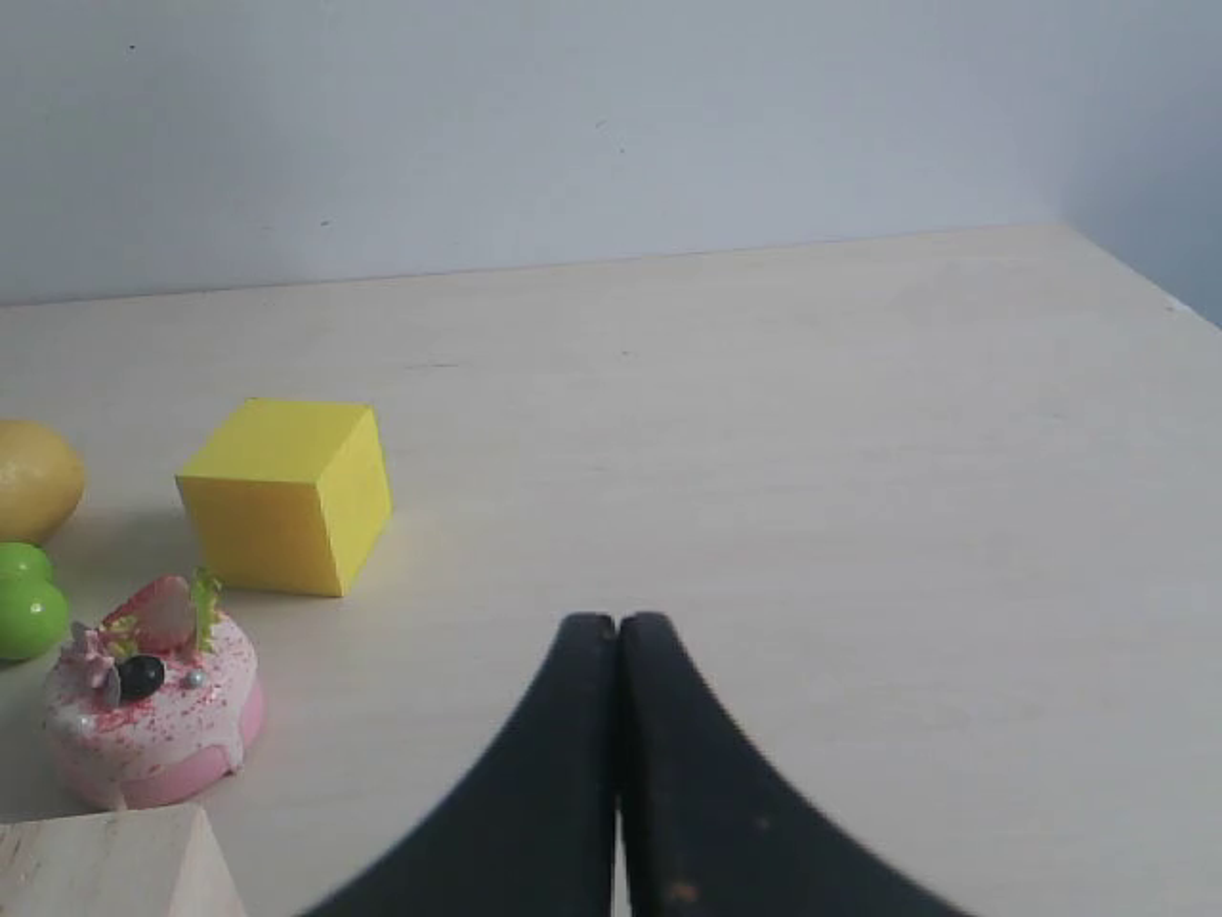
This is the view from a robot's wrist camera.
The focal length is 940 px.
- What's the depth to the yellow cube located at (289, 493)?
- 0.361 m.
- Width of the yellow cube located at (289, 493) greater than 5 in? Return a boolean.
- False
